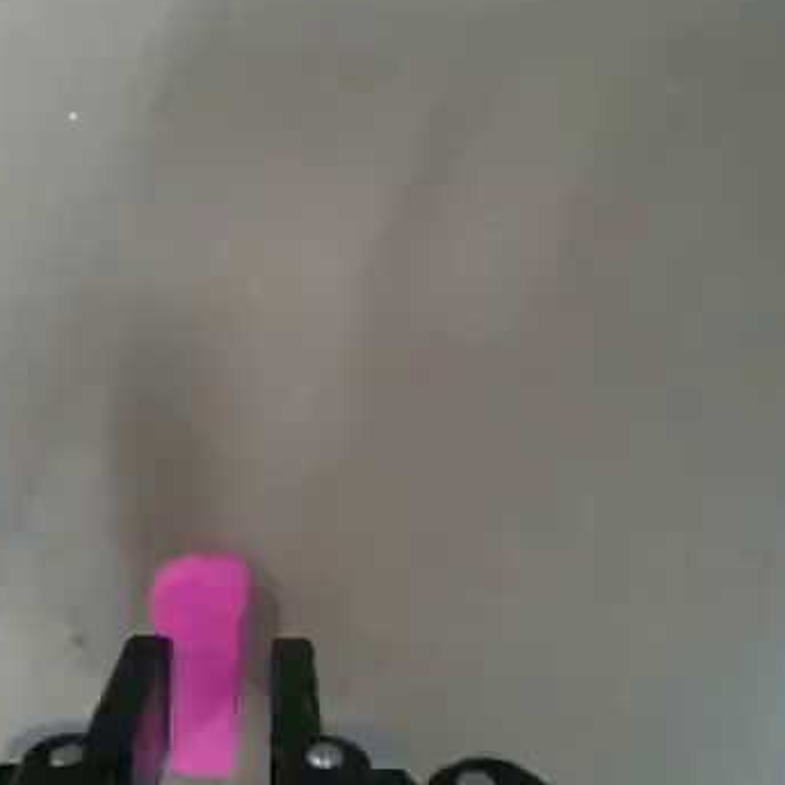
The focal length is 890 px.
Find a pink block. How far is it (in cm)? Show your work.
Position in the image: (201, 589)
Edge pixels: (199, 555), (199, 777)
Size in the image = 777 - 555 = 222 px
Actual size ~ 4.1 cm
Depth = focal length * actual size / size in the image = 890 * 4.1 / 222 = 16.4 cm
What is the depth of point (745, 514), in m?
0.157
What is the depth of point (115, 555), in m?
0.163
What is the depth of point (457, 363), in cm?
15.4
